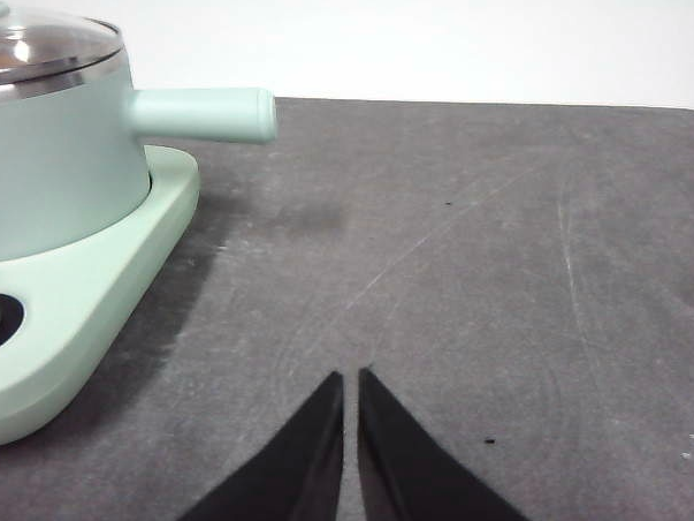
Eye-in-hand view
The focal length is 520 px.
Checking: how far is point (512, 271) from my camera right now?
365 millimeters.
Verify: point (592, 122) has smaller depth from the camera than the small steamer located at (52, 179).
No.
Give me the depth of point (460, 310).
328 millimeters.
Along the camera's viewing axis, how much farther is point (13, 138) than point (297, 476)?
168 millimeters.
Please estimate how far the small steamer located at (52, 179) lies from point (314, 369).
166 millimeters.
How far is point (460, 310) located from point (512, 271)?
62 millimeters.
